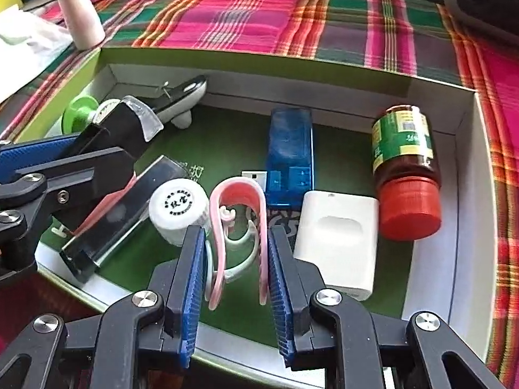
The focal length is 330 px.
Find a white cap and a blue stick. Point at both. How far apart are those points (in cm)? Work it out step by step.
White cap: at (179, 204), depth: about 14.0 cm
Blue stick: at (289, 156), depth: about 15.1 cm
Gap across the image: about 5.3 cm
Depth gap = 15.1 - 14.0 = 1.1 cm
Distance = sqrt(gap across the image^2 + depth gap^2) = sqrt(5.3^2 + 1.1^2) = 5.4 cm
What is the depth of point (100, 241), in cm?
14.4
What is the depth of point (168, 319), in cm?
7.3
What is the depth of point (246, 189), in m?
0.126
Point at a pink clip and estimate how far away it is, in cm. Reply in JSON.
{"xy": [238, 189], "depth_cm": 12.7}
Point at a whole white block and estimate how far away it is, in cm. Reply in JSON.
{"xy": [337, 243], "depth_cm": 11.6}
